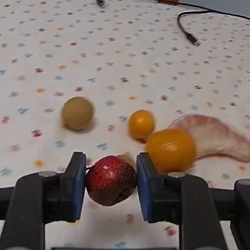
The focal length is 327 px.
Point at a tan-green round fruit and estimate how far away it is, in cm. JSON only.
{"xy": [78, 114], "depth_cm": 25.5}
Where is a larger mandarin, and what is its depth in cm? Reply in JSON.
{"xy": [171, 150], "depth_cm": 23.1}
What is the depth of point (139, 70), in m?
0.37
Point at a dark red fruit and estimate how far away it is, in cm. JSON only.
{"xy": [110, 179], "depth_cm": 13.5}
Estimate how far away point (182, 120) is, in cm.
27.9
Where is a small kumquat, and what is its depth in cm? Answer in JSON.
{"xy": [141, 124], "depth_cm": 26.5}
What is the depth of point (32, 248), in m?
0.06
